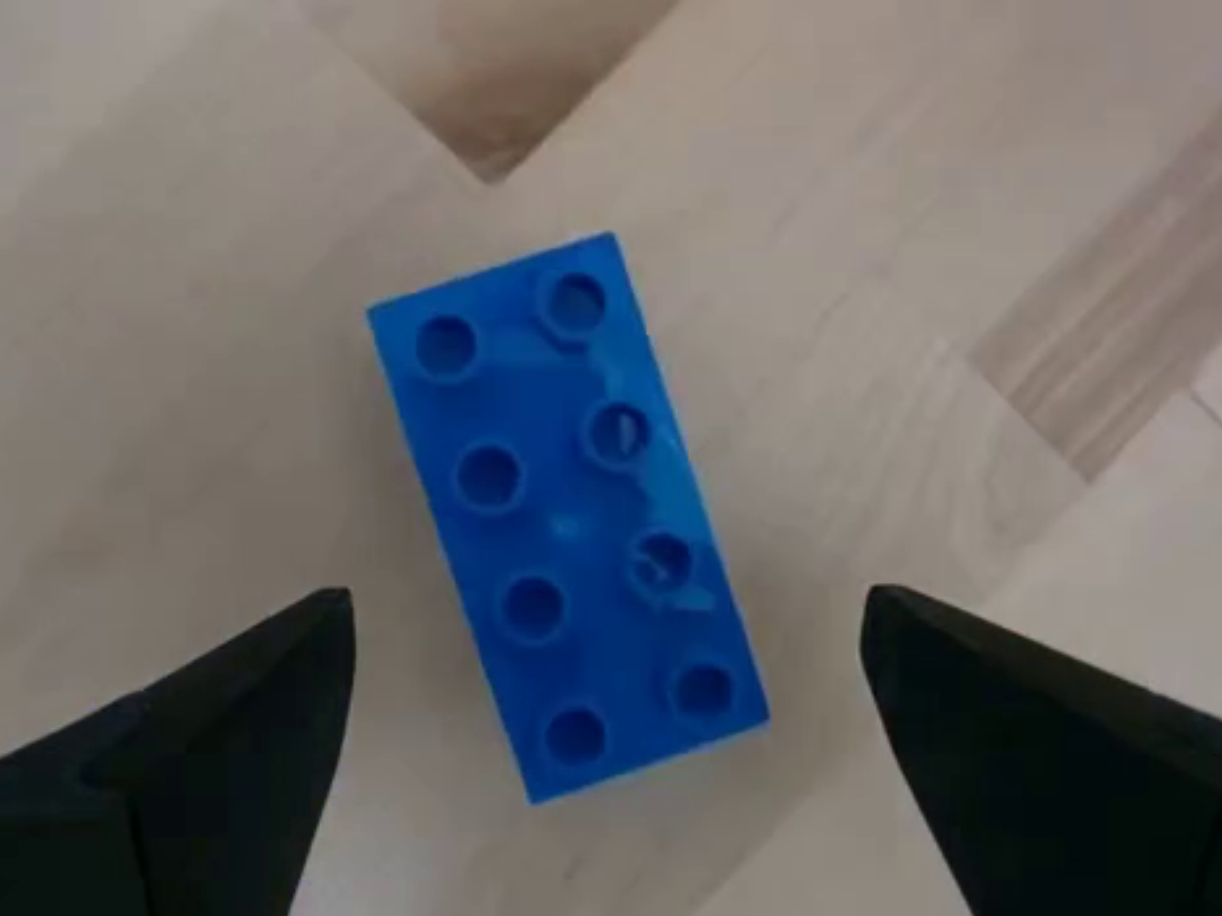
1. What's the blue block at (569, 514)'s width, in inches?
1.3 in
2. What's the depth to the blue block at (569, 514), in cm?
10.3 cm
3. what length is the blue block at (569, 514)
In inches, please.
2.5 in
